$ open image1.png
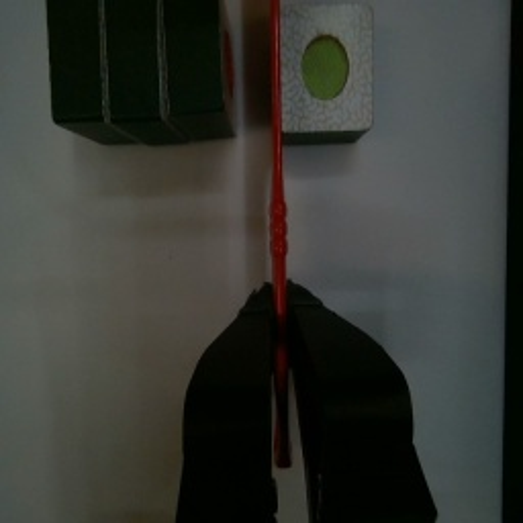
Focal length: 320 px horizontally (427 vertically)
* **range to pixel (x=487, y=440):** 0.152 m
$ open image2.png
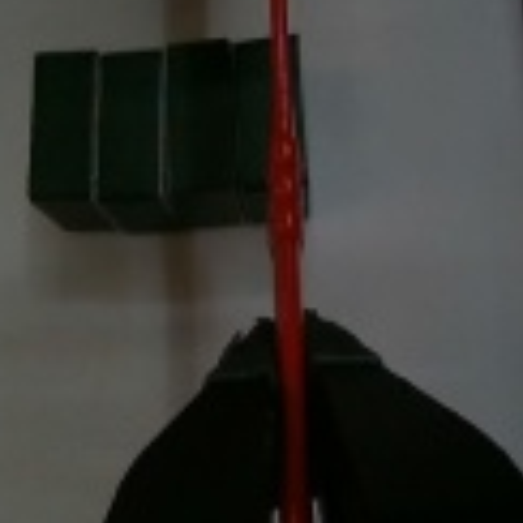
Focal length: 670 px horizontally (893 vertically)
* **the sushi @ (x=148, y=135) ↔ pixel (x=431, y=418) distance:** 0.132 m
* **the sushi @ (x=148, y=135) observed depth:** 0.203 m
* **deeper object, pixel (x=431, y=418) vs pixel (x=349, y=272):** pixel (x=349, y=272)
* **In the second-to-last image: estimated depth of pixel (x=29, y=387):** 0.164 m
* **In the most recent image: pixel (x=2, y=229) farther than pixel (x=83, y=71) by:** 0.035 m
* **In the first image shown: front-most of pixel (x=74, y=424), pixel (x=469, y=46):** pixel (x=469, y=46)
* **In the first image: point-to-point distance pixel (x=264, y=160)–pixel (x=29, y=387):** 0.149 m
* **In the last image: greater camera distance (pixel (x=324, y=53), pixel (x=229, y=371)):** pixel (x=324, y=53)
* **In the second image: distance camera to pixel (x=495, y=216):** 0.231 m
